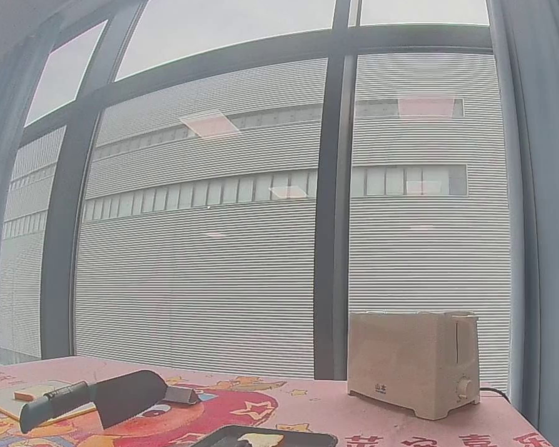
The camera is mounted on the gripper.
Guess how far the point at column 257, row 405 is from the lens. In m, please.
about 0.52 metres

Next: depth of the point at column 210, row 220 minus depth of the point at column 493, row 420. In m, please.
about 1.10 metres

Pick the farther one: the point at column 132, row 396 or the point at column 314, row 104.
the point at column 314, row 104

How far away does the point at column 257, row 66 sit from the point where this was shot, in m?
about 1.52 metres

